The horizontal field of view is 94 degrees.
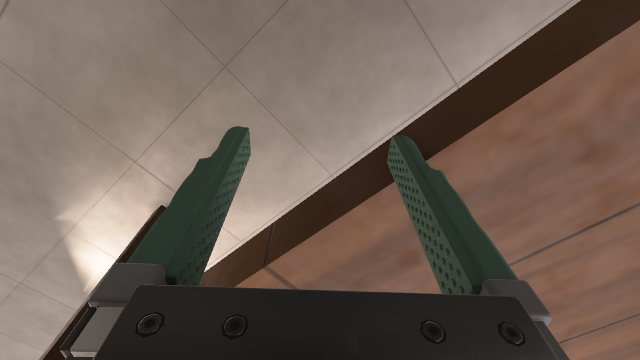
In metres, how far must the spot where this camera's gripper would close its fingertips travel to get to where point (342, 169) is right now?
0.92

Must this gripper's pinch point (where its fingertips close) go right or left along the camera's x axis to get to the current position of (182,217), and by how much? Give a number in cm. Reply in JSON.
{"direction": "left", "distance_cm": 4.3}

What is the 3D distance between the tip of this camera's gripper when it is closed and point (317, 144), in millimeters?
876

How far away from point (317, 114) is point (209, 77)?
1.153 ft

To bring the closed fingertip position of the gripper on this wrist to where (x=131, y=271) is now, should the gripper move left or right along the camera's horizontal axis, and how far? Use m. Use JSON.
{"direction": "left", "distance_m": 0.046}

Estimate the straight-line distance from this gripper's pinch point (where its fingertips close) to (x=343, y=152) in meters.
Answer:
0.89

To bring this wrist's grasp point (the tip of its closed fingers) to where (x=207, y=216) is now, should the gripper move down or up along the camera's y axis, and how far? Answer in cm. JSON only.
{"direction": "down", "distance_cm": 3.2}

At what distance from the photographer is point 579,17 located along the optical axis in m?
0.16

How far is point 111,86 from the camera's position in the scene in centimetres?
93.7

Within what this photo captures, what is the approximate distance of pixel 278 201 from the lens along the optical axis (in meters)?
1.16

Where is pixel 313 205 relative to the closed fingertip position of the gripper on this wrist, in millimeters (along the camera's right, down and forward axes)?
(-5, 39, 57)

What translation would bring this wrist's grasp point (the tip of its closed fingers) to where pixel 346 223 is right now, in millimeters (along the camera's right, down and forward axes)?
(17, 47, 23)

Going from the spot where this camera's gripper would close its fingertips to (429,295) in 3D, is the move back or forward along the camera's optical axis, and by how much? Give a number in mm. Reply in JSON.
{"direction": "back", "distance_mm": 104}

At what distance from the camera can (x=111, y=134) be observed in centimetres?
102.1

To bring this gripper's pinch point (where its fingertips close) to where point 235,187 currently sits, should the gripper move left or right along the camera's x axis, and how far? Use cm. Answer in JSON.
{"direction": "left", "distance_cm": 3.9}

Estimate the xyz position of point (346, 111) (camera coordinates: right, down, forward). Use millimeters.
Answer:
(86, -223, 975)

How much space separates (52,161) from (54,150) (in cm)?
5.2

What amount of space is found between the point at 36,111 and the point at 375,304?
4.387 feet

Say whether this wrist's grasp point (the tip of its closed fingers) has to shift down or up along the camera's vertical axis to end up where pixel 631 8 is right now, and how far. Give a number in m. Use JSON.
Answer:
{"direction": "up", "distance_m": 0.060}

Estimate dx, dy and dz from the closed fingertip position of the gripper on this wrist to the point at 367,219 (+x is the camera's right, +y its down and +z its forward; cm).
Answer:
(3.0, 4.4, 2.2)
